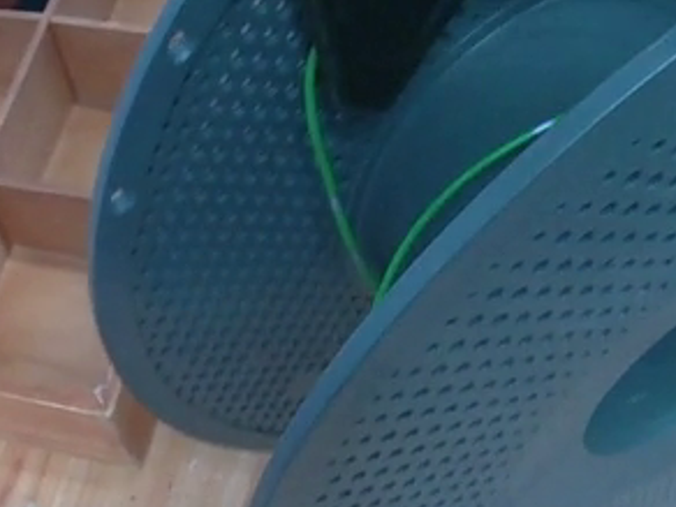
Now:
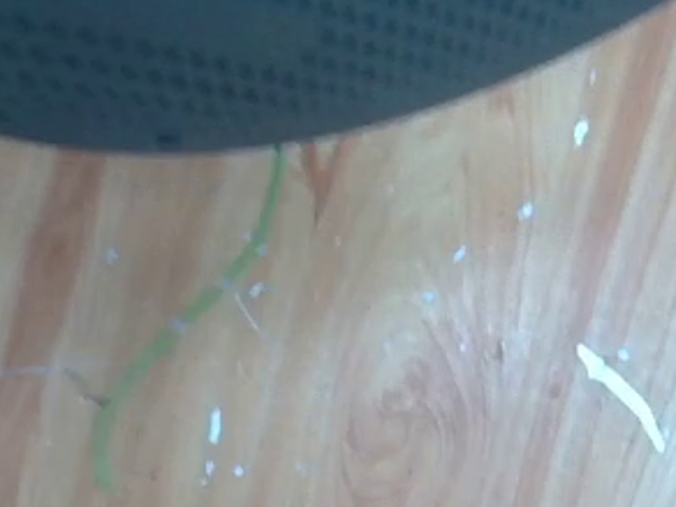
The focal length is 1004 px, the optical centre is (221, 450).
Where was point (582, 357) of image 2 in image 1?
out of view
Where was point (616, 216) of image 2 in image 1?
out of view
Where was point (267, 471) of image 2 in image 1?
out of view
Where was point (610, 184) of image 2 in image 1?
out of view
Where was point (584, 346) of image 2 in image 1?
out of view
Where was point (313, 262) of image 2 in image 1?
out of view
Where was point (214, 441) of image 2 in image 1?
out of view
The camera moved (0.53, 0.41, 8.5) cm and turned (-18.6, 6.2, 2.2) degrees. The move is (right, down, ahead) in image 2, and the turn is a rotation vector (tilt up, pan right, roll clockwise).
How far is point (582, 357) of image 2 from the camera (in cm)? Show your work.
Match in image 1: out of view, so can't triangulate
Depth by eye ≈ 26.2 cm
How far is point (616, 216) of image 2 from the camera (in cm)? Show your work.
Match in image 1: out of view, so can't triangulate
Depth by eye ≈ 26.5 cm
